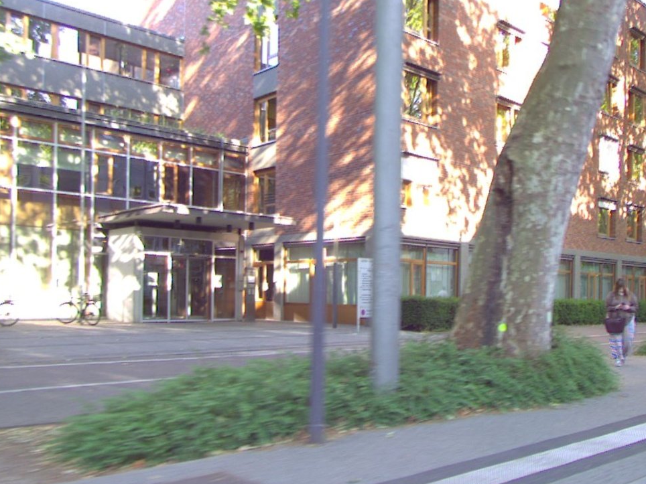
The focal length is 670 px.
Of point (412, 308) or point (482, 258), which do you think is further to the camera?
point (412, 308)

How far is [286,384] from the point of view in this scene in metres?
5.59

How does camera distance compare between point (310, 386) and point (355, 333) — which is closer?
point (310, 386)

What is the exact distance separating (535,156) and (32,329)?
1487 centimetres

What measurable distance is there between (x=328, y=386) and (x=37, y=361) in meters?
7.43

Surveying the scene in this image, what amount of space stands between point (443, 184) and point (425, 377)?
1931 centimetres

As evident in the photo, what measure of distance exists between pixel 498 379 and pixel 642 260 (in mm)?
33322

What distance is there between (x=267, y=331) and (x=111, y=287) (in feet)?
24.6

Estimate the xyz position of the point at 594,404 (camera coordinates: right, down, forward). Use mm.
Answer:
(2824, 1642, 6924)

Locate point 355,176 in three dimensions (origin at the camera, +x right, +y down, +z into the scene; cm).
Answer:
(114, -221, 2384)

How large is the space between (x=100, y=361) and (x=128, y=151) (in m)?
15.0

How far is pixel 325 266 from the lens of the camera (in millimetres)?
5312

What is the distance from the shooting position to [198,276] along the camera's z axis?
27452 mm

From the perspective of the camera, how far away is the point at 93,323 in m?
20.6

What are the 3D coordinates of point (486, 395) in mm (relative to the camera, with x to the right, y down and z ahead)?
(1671, 1510, 6763)

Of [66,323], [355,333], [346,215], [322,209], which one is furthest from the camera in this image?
[346,215]

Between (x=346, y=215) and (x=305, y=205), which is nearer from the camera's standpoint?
(x=346, y=215)

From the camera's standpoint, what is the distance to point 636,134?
36348mm

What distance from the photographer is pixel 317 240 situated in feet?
17.5

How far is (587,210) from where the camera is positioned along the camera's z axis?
1280 inches

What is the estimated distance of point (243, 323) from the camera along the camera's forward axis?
22.4 m

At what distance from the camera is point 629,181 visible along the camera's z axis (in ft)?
117

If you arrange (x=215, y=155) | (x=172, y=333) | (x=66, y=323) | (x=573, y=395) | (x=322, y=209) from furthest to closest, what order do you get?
(x=215, y=155), (x=66, y=323), (x=172, y=333), (x=573, y=395), (x=322, y=209)
